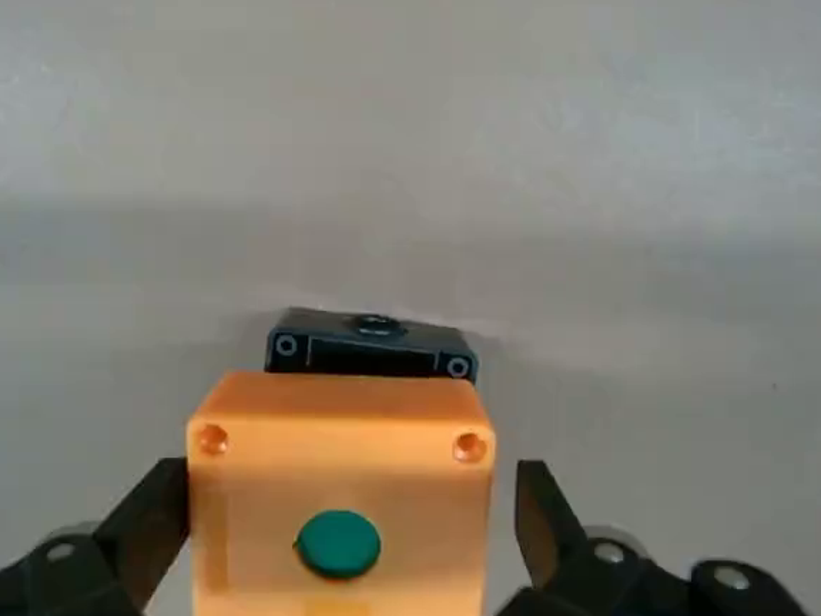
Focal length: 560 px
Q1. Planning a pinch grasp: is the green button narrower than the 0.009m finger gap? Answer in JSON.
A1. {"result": false}

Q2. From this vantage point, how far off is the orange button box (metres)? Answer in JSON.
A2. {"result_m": 0.134}

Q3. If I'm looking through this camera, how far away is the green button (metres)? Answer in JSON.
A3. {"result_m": 0.135}

